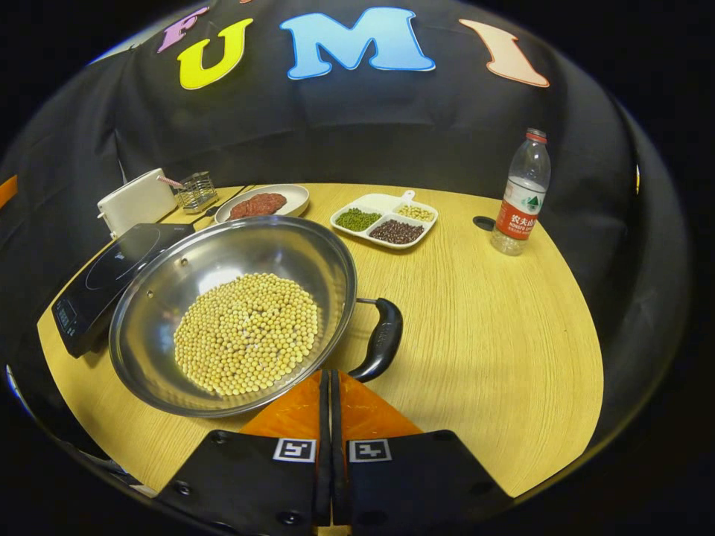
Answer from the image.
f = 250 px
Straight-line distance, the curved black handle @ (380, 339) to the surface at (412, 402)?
91 millimetres
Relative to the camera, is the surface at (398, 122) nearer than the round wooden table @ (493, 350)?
no
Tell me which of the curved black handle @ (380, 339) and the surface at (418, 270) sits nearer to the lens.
the curved black handle @ (380, 339)
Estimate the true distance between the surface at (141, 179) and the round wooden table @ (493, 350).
824 millimetres
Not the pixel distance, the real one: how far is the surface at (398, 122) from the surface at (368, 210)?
276 millimetres
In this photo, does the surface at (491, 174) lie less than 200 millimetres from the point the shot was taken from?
no
